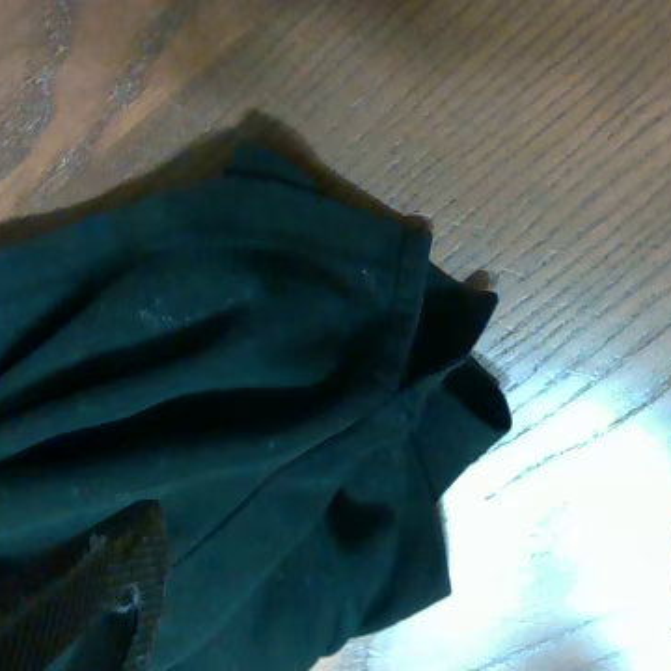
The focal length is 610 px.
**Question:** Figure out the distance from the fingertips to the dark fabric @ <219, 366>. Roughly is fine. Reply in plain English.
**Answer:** I'd put it at 119 millimeters.

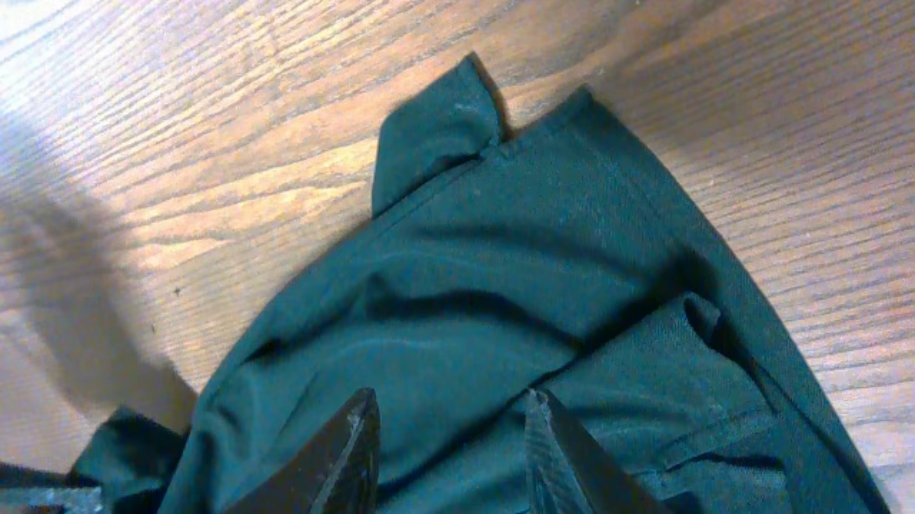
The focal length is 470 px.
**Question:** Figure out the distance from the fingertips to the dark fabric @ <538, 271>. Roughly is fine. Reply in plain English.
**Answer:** I'd put it at 132 millimeters.

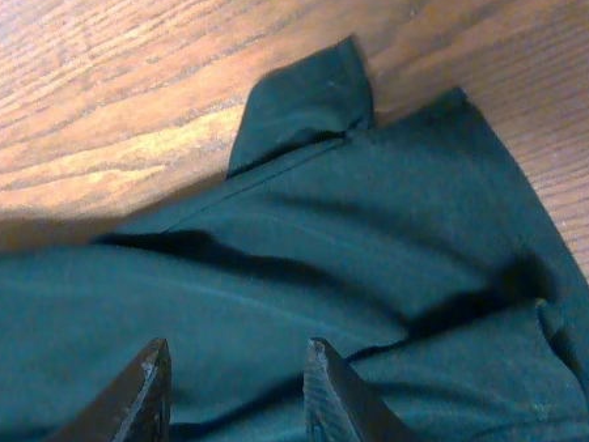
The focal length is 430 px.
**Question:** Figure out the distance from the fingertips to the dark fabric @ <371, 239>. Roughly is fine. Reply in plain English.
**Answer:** I'd put it at 131 millimeters.

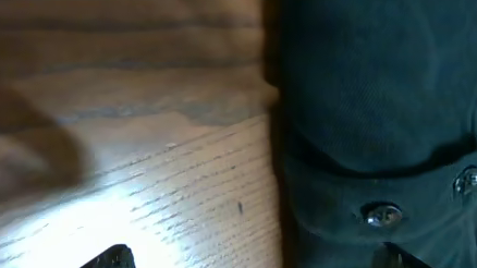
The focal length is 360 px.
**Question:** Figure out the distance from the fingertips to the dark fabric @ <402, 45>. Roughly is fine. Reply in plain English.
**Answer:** I'd put it at 80 millimeters.

